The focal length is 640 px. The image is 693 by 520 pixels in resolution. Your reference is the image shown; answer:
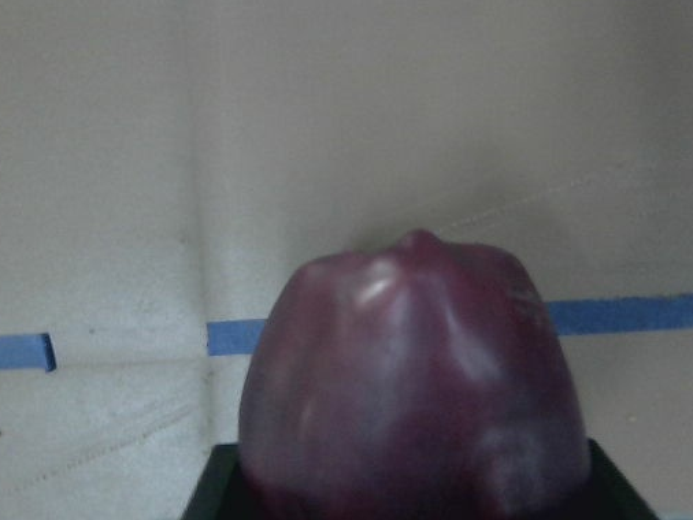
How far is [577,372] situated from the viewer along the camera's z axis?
0.597ft

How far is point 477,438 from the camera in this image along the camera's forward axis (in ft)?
0.502

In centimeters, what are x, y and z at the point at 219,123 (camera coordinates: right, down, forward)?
(-3.6, -3.9, 18.0)

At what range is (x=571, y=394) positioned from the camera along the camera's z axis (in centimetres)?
17.0

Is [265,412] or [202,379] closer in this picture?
[265,412]

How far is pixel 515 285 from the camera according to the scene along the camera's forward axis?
0.174 meters

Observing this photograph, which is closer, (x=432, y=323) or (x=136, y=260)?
(x=432, y=323)

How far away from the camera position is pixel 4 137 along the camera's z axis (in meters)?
0.184

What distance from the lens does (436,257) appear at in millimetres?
164

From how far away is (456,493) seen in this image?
0.494ft

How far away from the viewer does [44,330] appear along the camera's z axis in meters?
0.190

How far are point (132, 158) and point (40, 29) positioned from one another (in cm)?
4.5

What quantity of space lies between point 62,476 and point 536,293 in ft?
0.491

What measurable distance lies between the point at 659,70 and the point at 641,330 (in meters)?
0.073

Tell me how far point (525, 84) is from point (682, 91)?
0.043m

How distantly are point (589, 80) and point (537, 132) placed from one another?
0.020 meters

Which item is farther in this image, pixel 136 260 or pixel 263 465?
pixel 136 260

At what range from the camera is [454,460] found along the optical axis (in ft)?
0.501

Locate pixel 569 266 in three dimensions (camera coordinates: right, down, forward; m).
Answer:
(0.063, 0.002, 0.179)

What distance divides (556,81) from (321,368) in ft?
0.332

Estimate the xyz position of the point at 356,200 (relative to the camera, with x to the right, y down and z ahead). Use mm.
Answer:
(3, -17, 180)
